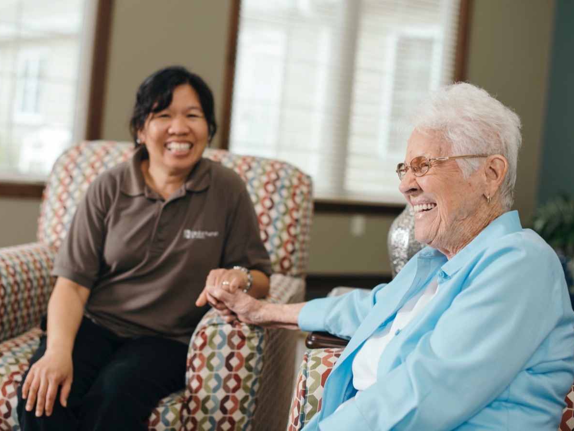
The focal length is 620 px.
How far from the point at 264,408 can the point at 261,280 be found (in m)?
0.35

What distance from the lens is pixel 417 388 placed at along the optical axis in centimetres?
93

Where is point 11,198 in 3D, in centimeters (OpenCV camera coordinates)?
(-149, -9, 340)

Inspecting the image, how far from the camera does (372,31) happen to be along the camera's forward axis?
438cm

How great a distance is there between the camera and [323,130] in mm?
4339

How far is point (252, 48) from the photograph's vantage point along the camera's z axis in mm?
4060

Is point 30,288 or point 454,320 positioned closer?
point 454,320

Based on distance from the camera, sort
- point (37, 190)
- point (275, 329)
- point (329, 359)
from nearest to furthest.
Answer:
point (329, 359)
point (275, 329)
point (37, 190)

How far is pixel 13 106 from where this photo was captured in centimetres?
341

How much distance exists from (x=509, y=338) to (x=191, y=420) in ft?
2.73

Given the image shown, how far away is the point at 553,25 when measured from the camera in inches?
196

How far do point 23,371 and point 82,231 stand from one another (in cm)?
40

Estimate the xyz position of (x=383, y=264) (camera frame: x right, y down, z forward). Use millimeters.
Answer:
(712, 358, 4572)

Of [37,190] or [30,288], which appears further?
[37,190]

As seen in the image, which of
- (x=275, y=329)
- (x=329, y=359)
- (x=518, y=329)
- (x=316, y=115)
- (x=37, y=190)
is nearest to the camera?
(x=518, y=329)

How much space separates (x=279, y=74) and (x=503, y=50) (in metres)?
1.81

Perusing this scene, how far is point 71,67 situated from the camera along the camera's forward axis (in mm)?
3508

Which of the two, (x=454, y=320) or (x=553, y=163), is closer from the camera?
(x=454, y=320)

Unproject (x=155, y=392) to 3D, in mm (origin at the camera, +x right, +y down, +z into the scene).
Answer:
(-308, 414, 1462)

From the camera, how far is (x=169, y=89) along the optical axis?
178 cm

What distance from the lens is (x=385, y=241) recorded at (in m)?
4.53

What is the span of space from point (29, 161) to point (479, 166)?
2.97 m

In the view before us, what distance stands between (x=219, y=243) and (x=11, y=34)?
2307 millimetres
